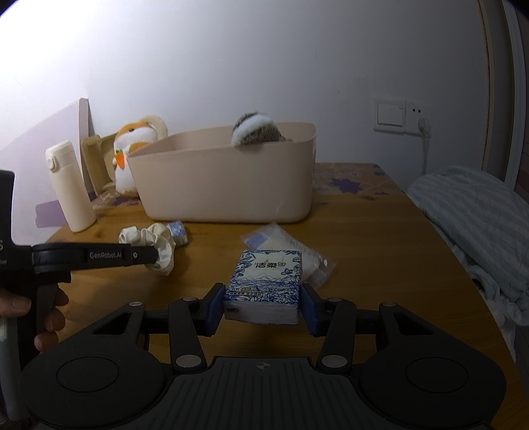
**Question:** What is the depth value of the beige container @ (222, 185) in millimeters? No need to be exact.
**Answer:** 319

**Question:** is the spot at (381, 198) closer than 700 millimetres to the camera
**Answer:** yes

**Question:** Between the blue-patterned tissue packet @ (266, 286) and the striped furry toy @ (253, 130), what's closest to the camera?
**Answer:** blue-patterned tissue packet

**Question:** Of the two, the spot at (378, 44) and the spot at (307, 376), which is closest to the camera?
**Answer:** spot at (307, 376)

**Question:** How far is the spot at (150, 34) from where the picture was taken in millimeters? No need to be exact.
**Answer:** 434

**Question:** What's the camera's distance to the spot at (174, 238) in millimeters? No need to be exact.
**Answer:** 309

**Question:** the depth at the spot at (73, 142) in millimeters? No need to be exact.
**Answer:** 530

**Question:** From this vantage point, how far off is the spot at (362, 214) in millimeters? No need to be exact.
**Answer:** 359

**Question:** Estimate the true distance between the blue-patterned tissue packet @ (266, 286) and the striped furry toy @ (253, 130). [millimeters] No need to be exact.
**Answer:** 191

